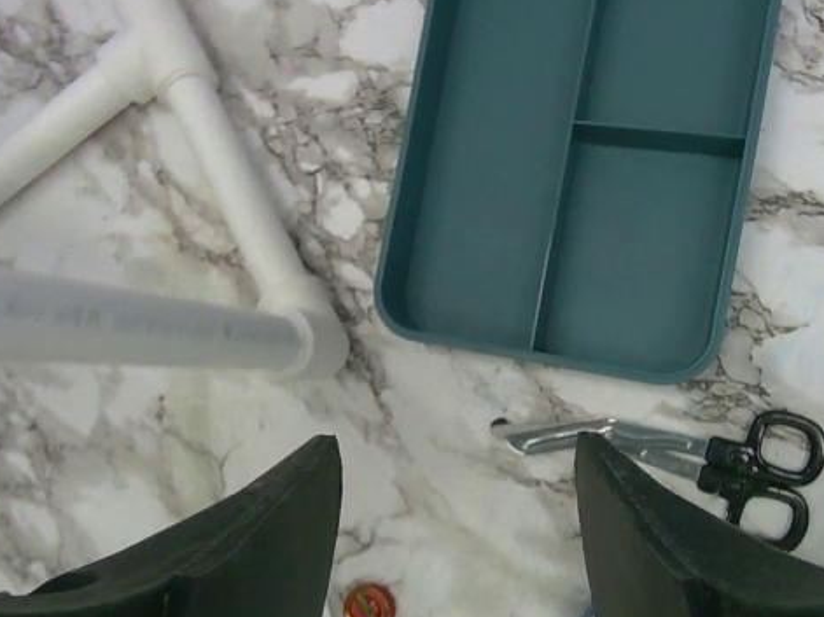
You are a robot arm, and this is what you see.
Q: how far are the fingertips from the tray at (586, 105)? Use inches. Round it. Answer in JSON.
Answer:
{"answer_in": 9}
